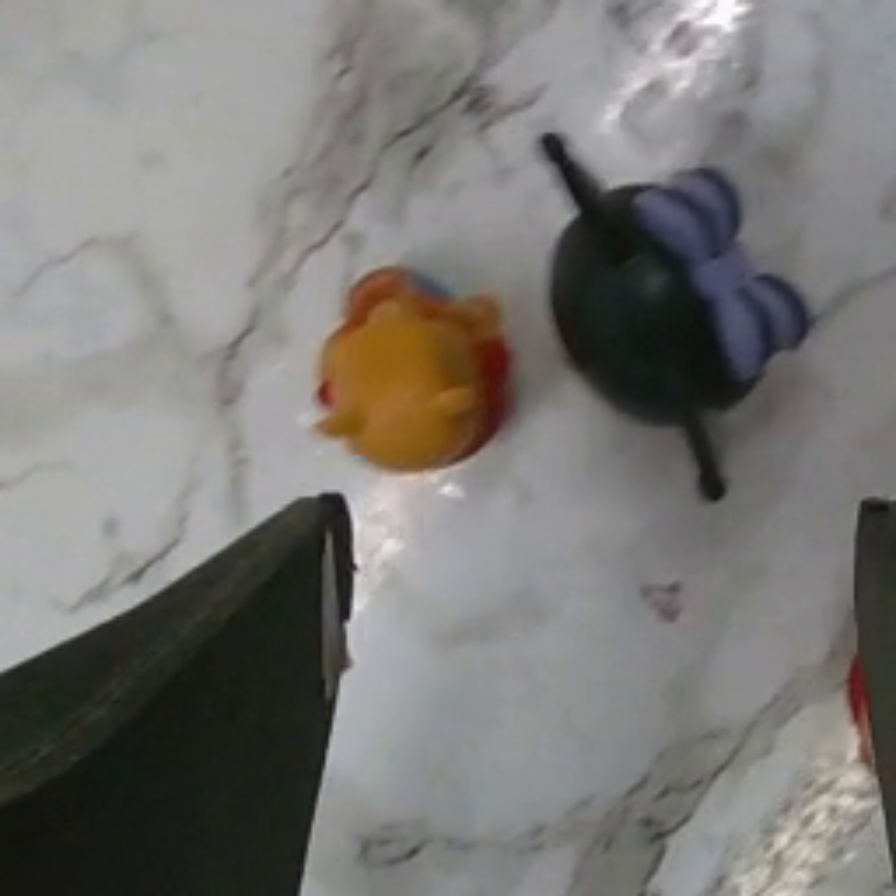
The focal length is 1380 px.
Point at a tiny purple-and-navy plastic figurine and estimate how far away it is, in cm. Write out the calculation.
Location: (666, 316)
Opposite edges: (578, 373), (741, 204)
Size in pixels = √((741 − 578)² + (373 − 204)²) = 235 px
Real size ≈ 3.4 cm
Distance from the camera = focal length × real size ÷ size in pixels = 1380 × 3.4 ÷ 235 = 20.0 cm
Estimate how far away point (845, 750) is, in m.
0.248
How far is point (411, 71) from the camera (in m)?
0.249
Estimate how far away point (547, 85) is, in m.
0.247
